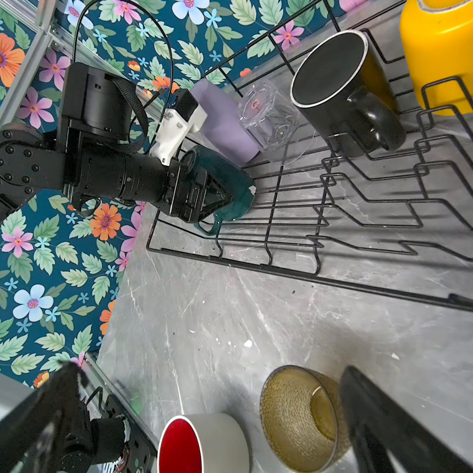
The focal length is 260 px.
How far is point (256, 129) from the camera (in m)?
0.354
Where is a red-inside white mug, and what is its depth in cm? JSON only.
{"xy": [202, 444], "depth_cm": 28.4}
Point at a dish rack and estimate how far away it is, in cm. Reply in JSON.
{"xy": [433, 222], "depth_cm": 26.4}
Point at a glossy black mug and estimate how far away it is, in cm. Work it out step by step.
Position in the image: (341, 92)
Opposite edges: (317, 45), (370, 151)
Size in pixels = √((370 − 317)² + (151 − 45)²) = 119 px
Physical size ≈ 12.3 cm
Depth = focal length × physical size ÷ size in pixels = 260 × 12.3 ÷ 119 = 26.9 cm
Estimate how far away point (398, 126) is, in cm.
23.3
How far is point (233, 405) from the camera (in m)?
0.361
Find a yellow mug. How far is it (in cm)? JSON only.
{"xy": [472, 40], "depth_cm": 19.4}
